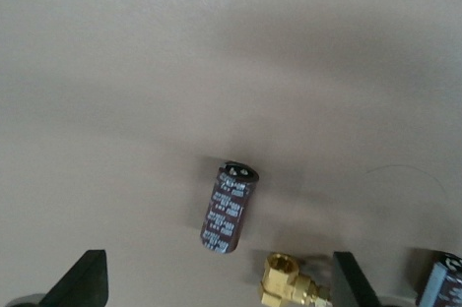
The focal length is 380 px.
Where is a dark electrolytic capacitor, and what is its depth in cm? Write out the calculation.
Pixel: (236, 180)
Edges: (213, 250), (242, 163)
Apparent size = sqrt((242 - 213)**2 + (250 - 163)**2) = 92 px
True size ~ 6.6 cm
Distance = focal length * true size / apparent size = 380 * 6.6 / 92 = 27.3 cm
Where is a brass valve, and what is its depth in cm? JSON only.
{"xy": [285, 285], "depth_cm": 28.9}
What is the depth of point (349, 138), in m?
0.276
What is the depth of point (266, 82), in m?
0.268
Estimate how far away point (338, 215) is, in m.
0.294
